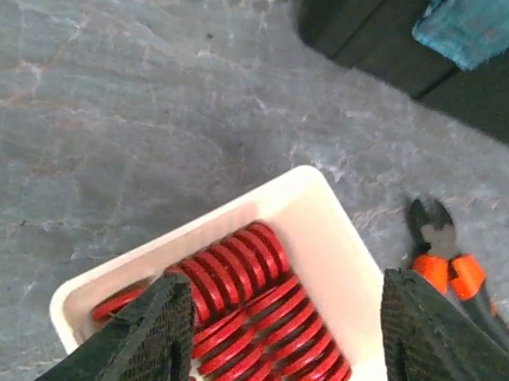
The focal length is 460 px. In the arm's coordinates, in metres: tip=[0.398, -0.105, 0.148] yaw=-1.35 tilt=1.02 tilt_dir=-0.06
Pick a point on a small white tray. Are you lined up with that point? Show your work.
Small white tray: at (346, 243)
Spot straight below the gripper: (173, 368)
Offset right in the picture: about 0.054 m
Offset up in the picture: about 0.045 m
Picture right, in the arm's axes = (cos(yaw), sin(yaw)) = (cos(-1.35), sin(-1.35)) = (0.219, -0.976)
Picture up, in the arm's axes = (-sin(yaw), cos(yaw)) = (0.976, 0.219)
Move = offset right * picture right + offset up * picture up = 0.054 * (0.219, -0.976) + 0.045 * (0.976, 0.219) = (0.056, -0.043) m
Target = tip + move = (0.398, -0.105) + (0.056, -0.043) = (0.454, -0.148) m
Distance to move = sqrt(0.056^2 + (-0.043)^2) = 0.071 m
Lined up (within 0.02 m)? 0.071 >= 0.02, so no
